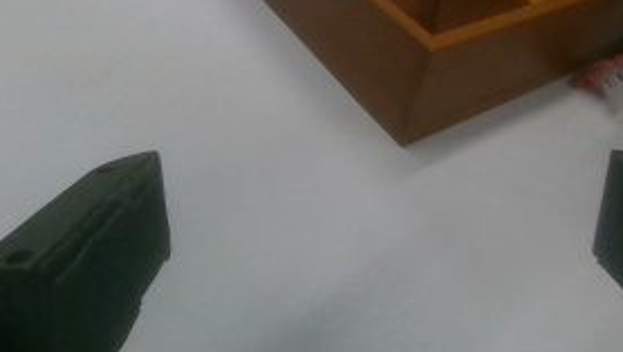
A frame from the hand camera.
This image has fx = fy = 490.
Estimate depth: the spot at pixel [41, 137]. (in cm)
19.4
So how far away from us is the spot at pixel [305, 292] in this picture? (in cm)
16.2
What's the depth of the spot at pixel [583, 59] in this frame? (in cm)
24.0
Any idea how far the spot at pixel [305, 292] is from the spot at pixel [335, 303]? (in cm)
1.0
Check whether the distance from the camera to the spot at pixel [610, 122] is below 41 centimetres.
Yes
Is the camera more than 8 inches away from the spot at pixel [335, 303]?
No
